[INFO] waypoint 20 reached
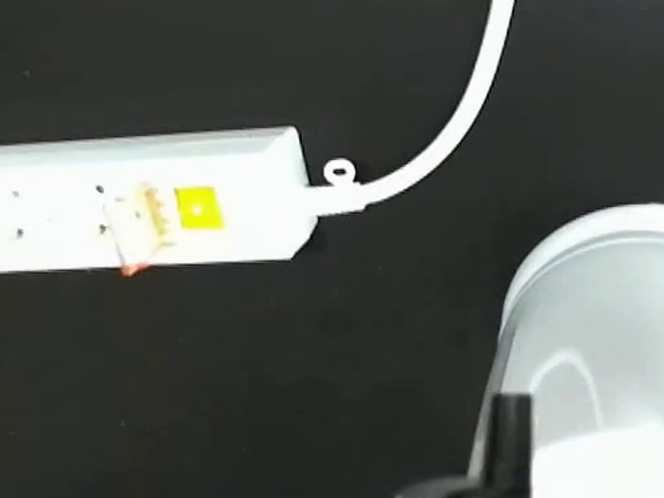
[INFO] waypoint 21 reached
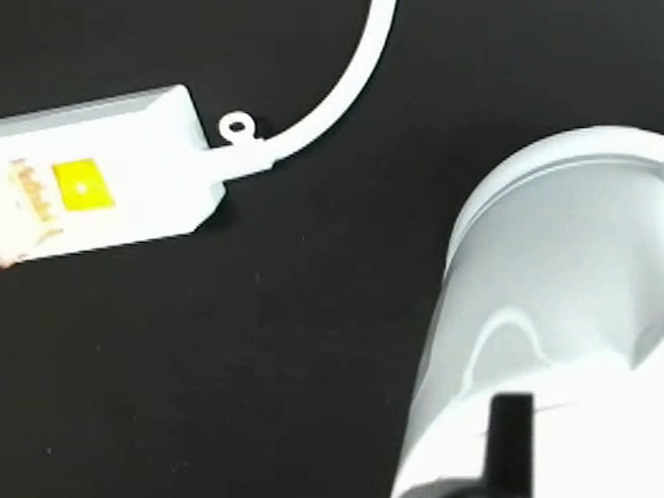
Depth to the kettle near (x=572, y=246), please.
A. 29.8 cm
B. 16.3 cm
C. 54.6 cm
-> A
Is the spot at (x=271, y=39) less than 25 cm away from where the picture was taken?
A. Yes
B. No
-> B
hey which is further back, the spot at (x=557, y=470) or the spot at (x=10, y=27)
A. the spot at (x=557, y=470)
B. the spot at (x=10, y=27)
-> B
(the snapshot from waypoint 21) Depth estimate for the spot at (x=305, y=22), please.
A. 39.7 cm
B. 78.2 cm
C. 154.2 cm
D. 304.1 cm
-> A
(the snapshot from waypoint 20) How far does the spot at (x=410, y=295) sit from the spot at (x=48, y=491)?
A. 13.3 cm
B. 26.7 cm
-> B
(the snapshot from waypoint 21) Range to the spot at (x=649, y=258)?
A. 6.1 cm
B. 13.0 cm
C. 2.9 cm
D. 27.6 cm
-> D
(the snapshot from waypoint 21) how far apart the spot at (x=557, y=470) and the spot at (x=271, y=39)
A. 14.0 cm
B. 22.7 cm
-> B
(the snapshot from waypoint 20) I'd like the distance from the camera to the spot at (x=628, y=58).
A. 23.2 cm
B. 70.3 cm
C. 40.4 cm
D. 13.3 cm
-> C
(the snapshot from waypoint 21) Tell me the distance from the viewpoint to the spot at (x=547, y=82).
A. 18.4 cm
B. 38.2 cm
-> B
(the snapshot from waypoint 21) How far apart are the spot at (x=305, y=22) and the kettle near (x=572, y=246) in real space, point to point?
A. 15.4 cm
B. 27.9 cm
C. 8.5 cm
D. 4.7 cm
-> A
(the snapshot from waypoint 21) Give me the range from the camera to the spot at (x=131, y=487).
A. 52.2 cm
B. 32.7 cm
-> A
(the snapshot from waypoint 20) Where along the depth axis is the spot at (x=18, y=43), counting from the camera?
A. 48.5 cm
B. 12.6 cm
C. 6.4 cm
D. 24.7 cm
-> A
